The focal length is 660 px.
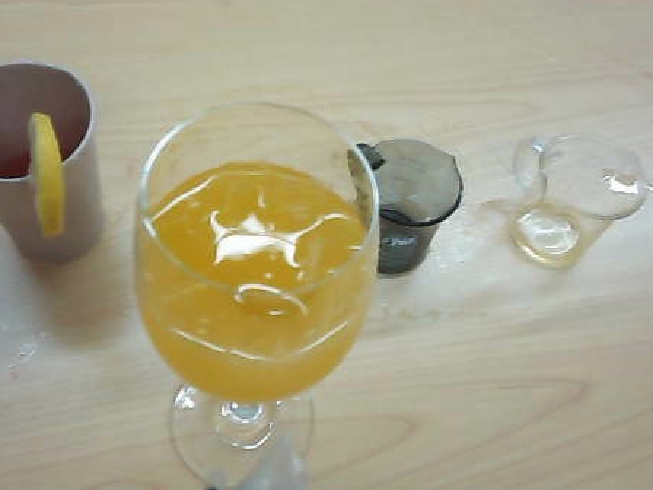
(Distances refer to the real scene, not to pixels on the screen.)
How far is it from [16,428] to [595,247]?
0.353m

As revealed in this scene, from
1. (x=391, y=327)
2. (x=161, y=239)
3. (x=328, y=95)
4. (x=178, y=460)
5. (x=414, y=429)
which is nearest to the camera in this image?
(x=161, y=239)

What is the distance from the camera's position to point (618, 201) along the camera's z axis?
1.483ft

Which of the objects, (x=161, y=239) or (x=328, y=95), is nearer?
(x=161, y=239)

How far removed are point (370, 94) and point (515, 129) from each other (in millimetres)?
104

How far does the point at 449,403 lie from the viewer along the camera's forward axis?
0.361m

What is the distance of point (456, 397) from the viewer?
14.33 inches

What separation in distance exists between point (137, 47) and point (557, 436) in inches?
14.62

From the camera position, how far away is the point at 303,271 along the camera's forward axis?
195 millimetres

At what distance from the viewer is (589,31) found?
1.775ft

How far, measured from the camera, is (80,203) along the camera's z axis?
335 mm

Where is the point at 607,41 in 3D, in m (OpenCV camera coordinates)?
(0.219, -0.160, 0.537)

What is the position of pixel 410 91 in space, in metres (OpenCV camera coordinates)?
(0.060, -0.111, 0.482)

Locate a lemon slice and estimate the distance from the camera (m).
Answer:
[44, 175], 0.265 m

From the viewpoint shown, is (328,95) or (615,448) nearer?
(615,448)

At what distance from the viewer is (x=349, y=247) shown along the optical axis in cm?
20.2

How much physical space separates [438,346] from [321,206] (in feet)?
0.646

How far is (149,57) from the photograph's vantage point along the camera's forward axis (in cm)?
46.6
